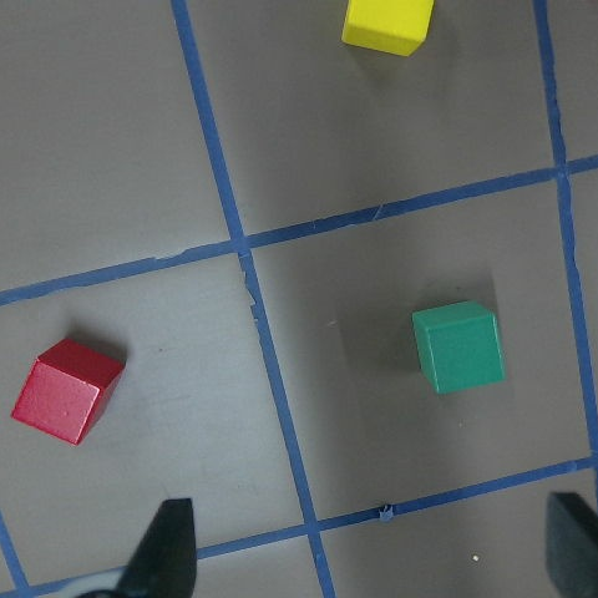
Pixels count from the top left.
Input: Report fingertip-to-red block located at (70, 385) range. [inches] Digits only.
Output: 11.4
